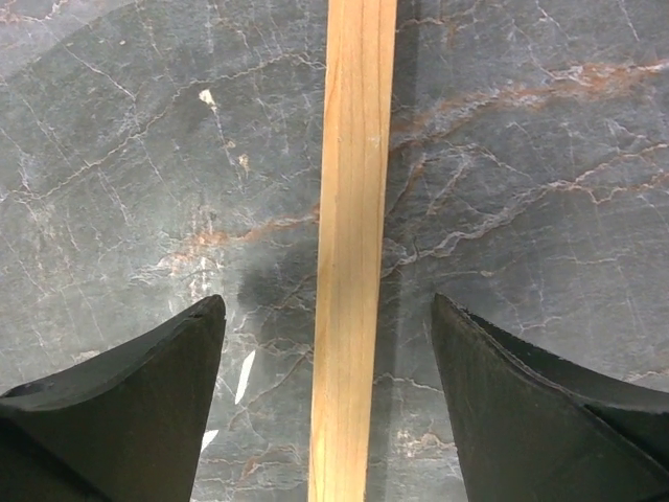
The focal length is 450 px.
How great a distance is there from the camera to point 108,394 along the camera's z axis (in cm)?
7.3

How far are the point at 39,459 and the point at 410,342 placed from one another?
0.12 meters

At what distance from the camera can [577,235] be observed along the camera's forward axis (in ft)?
0.47

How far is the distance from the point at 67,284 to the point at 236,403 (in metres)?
0.08

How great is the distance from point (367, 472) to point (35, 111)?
0.18 metres

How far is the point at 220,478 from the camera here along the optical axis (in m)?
0.17

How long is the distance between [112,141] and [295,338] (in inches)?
3.78

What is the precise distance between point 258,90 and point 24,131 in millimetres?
90

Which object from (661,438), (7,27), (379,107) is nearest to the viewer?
(661,438)

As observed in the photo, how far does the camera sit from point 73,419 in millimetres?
63

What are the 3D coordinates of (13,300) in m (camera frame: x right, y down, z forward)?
(-0.127, 0.020, 0.176)

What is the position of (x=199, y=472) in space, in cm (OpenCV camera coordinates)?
(-5.3, 8.7, 17.6)

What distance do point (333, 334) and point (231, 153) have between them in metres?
0.07

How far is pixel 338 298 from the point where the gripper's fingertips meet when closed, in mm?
5

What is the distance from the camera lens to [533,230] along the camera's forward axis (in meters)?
0.14

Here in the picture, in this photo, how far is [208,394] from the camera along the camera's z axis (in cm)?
12.9

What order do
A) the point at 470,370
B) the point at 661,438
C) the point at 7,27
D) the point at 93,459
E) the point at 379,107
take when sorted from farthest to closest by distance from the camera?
1. the point at 7,27
2. the point at 379,107
3. the point at 470,370
4. the point at 93,459
5. the point at 661,438

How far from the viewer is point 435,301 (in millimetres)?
149

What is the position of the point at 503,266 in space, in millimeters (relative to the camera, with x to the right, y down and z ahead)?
(55, 5, 148)

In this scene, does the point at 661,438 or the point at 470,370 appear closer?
the point at 661,438

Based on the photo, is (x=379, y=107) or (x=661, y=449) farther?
(x=379, y=107)

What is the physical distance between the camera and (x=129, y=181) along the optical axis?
161 millimetres

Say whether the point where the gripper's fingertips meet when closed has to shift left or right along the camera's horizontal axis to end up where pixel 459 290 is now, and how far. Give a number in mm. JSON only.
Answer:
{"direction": "right", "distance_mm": 44}

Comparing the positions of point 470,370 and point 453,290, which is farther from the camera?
point 453,290

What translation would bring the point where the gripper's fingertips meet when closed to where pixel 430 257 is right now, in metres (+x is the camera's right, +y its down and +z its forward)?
(0.035, -0.015, 0.002)

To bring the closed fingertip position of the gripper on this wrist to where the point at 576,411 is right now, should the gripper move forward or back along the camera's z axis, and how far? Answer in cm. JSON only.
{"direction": "back", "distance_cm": 8.7}

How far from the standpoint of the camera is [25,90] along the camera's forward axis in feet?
0.53
